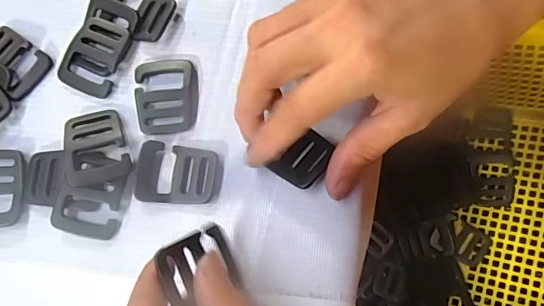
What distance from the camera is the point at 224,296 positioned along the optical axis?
0.184 metres

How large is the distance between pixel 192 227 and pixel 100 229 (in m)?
0.048

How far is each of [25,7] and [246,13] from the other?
5.25 inches

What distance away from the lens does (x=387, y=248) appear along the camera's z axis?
37.0 cm

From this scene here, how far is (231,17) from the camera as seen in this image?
26.9 centimetres

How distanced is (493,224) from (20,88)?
35.2cm

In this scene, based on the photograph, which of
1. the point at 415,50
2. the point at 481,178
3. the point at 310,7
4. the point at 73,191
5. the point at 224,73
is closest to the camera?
the point at 415,50

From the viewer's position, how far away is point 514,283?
34.4cm

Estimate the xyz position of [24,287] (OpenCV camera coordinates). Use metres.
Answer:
(-0.130, 0.071, 0.238)

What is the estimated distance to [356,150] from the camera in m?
0.217

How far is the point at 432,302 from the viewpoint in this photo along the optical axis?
36.0 cm

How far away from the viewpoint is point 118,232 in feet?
0.788

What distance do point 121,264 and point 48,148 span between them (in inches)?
3.09

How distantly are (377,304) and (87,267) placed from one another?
0.229 metres

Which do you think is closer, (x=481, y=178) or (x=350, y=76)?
(x=350, y=76)

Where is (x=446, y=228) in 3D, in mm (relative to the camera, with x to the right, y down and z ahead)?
(147, 64, 374)

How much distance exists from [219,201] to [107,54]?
0.108 meters

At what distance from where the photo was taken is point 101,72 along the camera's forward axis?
0.867 feet

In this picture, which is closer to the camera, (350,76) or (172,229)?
(350,76)

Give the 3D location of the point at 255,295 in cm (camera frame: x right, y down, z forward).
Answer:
(-0.8, 7.3, 22.5)

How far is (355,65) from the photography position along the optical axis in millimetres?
185

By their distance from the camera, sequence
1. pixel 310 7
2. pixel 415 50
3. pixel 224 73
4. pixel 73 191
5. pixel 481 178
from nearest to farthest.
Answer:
pixel 415 50 < pixel 310 7 < pixel 73 191 < pixel 224 73 < pixel 481 178
